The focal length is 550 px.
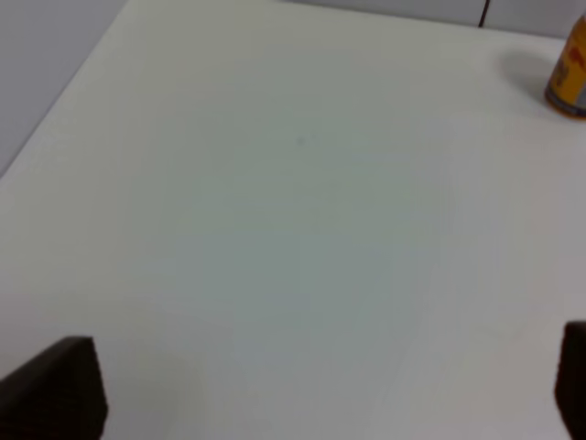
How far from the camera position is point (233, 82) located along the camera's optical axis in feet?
1.777

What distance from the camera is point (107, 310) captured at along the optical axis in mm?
381

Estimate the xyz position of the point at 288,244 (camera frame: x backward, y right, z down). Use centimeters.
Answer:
(-42.6, -0.7, 1.6)

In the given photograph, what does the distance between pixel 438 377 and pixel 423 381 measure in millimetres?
11

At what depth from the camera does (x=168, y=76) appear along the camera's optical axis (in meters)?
0.541

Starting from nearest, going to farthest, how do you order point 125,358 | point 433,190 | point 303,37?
point 125,358 → point 433,190 → point 303,37

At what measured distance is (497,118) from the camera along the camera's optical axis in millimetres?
532

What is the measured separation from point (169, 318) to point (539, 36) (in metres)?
0.503

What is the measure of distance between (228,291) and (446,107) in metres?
0.286

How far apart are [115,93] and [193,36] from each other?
0.379ft

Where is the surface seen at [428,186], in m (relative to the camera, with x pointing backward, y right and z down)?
(-0.473, 0.111, -0.031)

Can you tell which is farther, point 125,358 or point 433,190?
point 433,190

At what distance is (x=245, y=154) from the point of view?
48.2cm

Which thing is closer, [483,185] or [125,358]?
[125,358]

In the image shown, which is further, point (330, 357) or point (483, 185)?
point (483, 185)

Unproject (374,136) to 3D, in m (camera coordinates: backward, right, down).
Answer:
(-0.506, 0.070, -0.079)

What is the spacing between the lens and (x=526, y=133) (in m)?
0.523

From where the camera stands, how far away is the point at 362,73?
0.562 meters

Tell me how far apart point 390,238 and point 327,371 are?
123mm

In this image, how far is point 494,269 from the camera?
42.4 cm

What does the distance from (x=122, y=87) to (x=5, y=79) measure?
0.104 m

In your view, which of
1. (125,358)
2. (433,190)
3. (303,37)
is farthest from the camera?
(303,37)

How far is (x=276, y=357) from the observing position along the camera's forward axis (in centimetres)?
36.7
